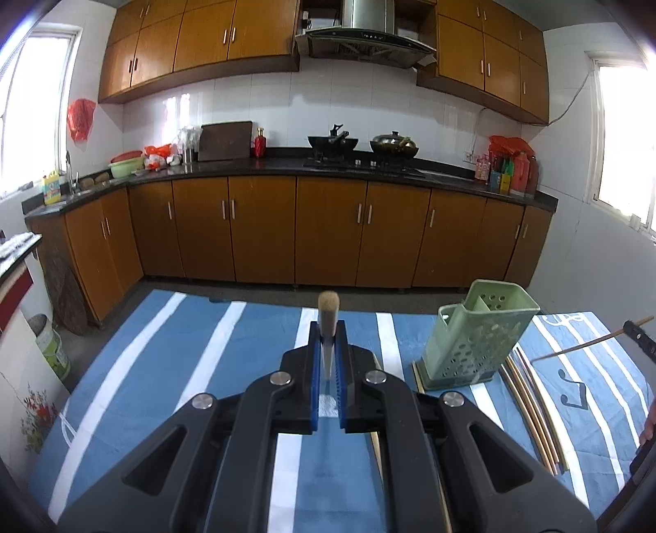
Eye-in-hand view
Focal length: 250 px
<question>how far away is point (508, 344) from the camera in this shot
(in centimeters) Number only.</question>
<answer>27</answer>
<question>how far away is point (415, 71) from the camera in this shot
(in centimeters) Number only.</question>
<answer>141</answer>
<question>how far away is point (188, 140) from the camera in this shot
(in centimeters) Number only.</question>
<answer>152</answer>
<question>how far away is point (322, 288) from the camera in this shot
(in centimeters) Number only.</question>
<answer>165</answer>
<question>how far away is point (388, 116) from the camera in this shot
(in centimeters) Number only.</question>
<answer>160</answer>
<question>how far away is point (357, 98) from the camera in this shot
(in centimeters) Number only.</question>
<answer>154</answer>
